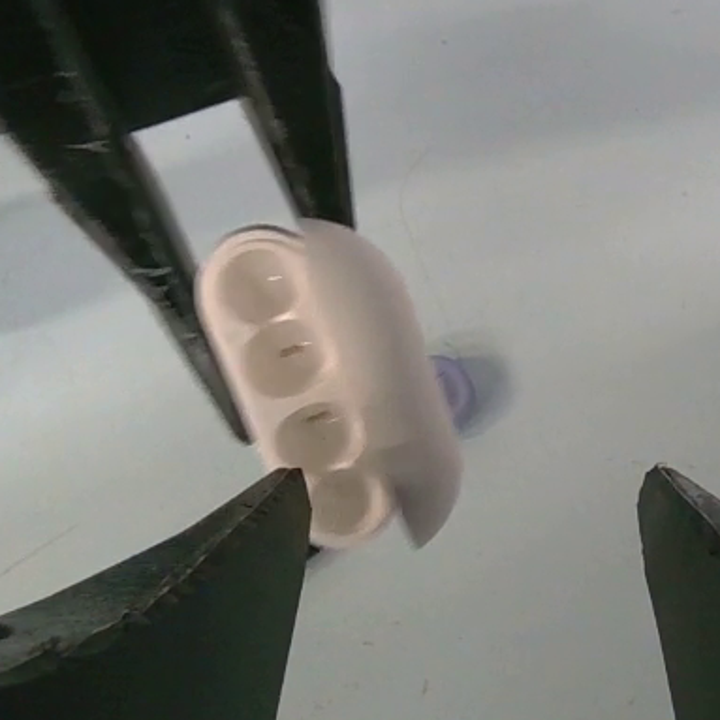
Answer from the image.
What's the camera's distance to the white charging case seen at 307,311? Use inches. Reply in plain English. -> Relative to the camera, the white charging case seen at 307,311 sits at a depth of 5.7 in.
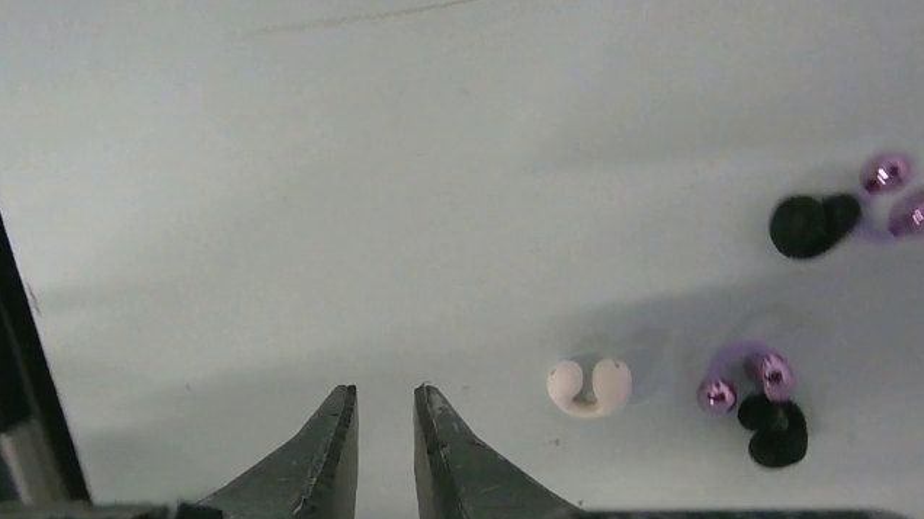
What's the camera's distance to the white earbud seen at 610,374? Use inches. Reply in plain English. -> Relative to the camera, the white earbud seen at 610,374 sits at a depth of 8.4 in.
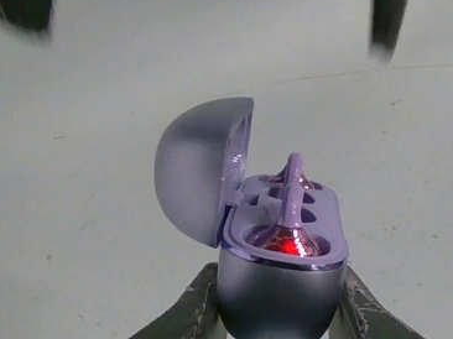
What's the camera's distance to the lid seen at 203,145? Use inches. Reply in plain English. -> Relative to the camera, the lid seen at 203,145 sits at a depth of 4.3 in.
